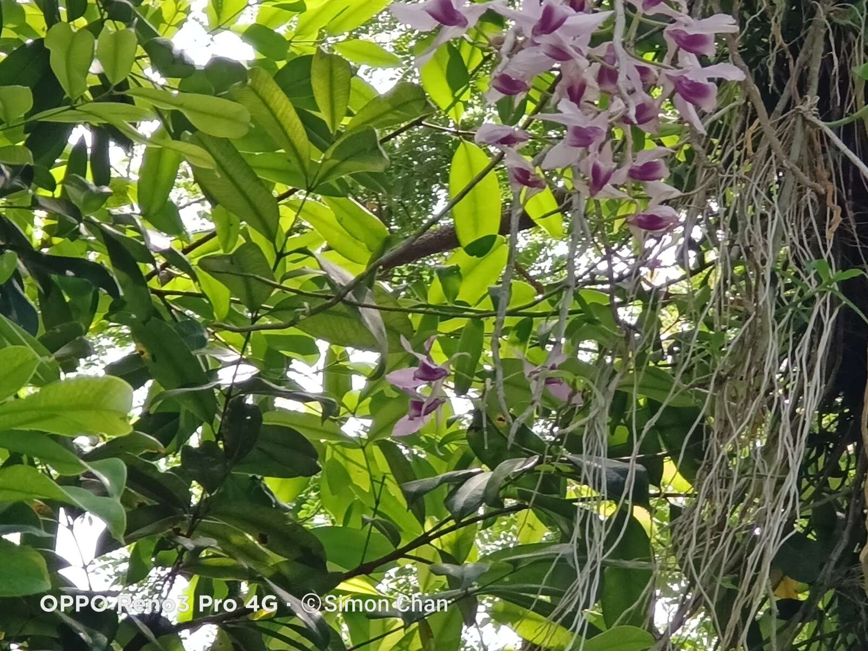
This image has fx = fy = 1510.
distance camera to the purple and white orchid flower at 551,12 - 93 centimeters
